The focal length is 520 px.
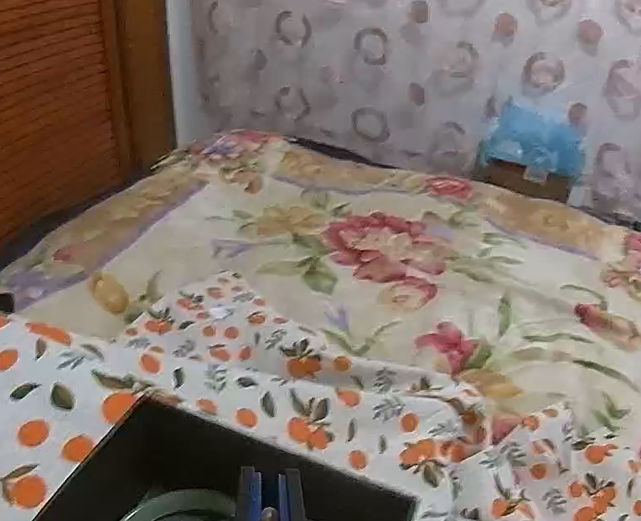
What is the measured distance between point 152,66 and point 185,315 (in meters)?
1.575

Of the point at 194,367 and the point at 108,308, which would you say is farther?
the point at 108,308

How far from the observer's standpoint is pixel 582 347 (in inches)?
30.74

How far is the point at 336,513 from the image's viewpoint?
190 mm

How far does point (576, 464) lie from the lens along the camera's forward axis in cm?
53.9

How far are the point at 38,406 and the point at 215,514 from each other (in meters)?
0.139

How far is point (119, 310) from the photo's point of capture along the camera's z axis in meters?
0.773

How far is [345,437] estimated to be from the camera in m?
0.504

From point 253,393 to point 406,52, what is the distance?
1.669 meters

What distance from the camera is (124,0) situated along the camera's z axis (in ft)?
3.590

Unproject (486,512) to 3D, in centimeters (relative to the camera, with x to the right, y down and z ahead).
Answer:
(17.4, 24.4, 45.7)

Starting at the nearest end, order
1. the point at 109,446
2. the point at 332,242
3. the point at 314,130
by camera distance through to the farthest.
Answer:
1. the point at 109,446
2. the point at 332,242
3. the point at 314,130

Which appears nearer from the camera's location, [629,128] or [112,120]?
[112,120]

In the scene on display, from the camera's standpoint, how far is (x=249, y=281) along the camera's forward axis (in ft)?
2.920

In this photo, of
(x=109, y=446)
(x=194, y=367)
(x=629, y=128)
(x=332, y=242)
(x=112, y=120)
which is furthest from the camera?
(x=629, y=128)

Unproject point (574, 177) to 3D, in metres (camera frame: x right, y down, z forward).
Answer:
(0.895, -0.325, 1.662)

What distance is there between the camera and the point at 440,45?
177.5 cm

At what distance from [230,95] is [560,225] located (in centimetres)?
153.2

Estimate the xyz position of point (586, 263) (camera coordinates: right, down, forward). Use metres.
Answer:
(0.584, -0.016, 1.030)

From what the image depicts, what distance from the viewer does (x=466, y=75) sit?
70.66 inches

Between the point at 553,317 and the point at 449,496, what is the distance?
493 mm

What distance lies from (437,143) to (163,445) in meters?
1.901

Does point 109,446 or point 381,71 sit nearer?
point 109,446
